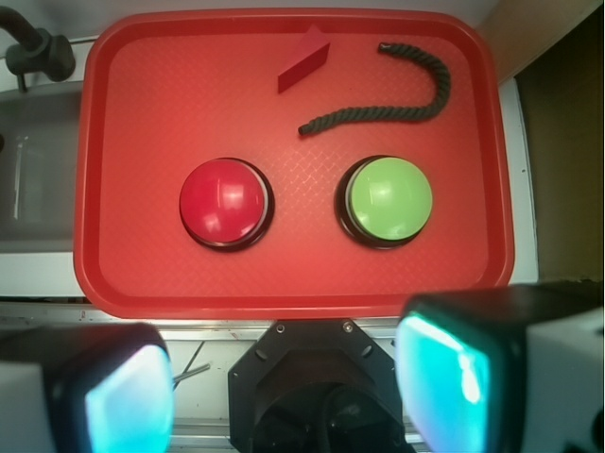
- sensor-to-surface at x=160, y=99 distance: 31cm
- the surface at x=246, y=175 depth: 27cm
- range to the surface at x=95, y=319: 29cm
